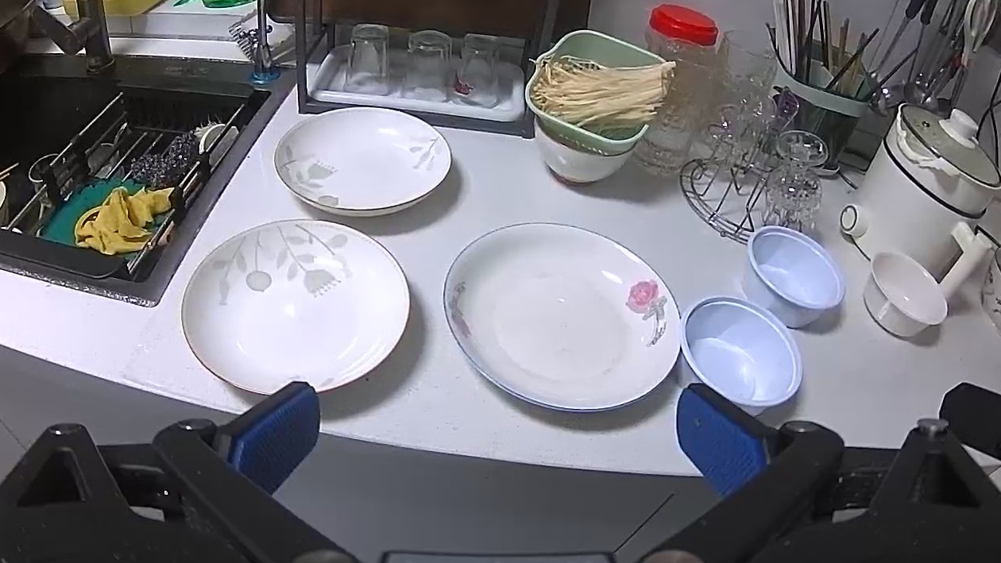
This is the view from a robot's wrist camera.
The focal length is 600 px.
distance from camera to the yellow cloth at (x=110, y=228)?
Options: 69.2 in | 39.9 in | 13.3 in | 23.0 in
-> 23.0 in
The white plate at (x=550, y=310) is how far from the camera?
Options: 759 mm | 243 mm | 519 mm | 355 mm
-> 519 mm
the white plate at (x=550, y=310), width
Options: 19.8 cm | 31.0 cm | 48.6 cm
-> 19.8 cm
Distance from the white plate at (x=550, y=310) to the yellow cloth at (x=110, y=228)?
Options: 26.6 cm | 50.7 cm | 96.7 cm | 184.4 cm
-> 50.7 cm
